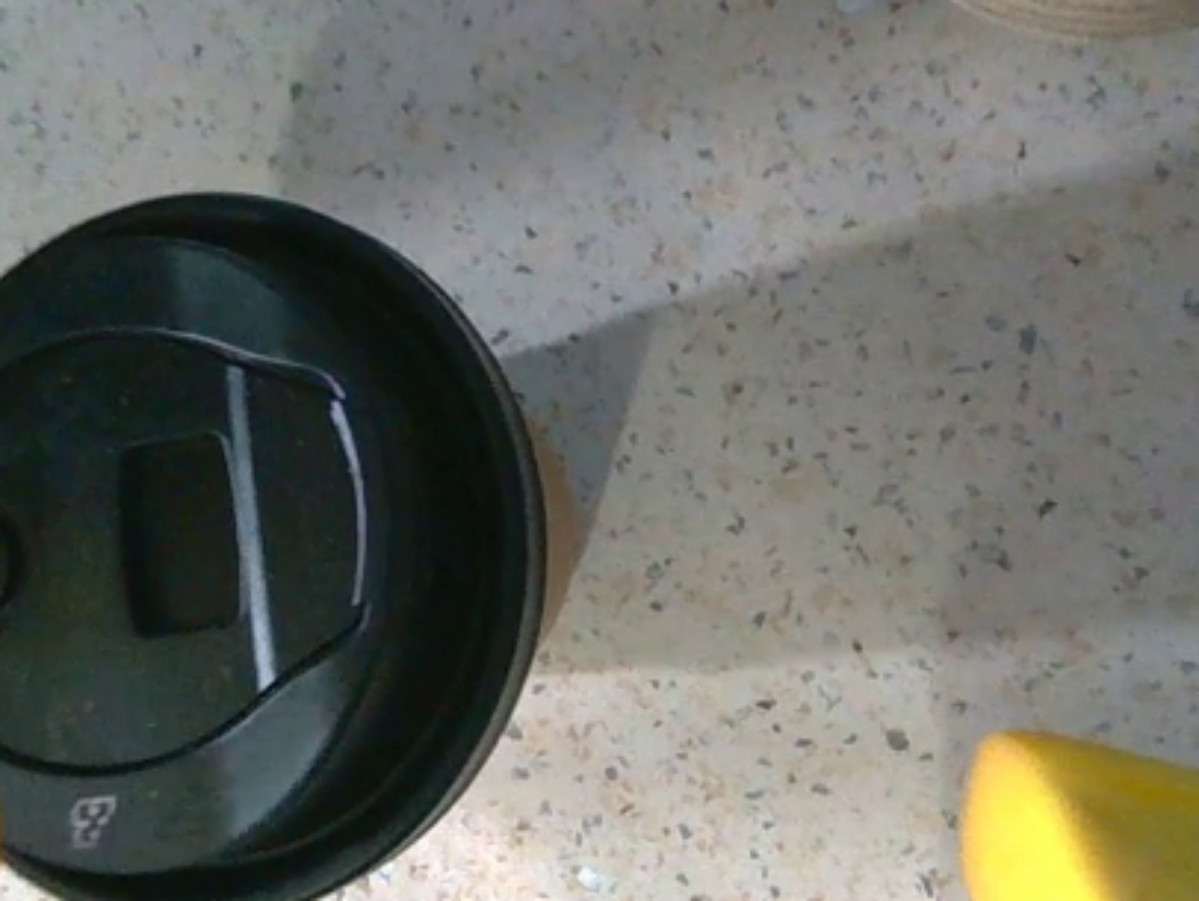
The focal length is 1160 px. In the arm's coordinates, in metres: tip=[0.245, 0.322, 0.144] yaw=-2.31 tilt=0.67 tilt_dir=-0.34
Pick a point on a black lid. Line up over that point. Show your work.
Black lid: pixel (199, 530)
Spot straight below the gripper: (675, 652)
Error right in the image ≈ -0.038 m
Error up in the image ≈ 0.022 m
Image right, in the arm's axes = (cos(yaw), sin(yaw)) = (cos(-2.31), sin(-2.31)) = (-0.674, -0.739)
Image up, in the arm's axes = (-sin(yaw), cos(yaw)) = (0.739, -0.674)
Move = error right · image right + error up · image up = -0.038 · (-0.674, -0.739) + 0.022 · (0.739, -0.674) = (0.042, 0.013) m
New position = tip + move = (0.245, 0.322) + (0.042, 0.013) = (0.287, 0.335) m
Length of the move = √(0.042² + 0.013²) = 0.044 m
Lined up to begin with (within 0.02 m)? 0.044 ≥ 0.02, so no
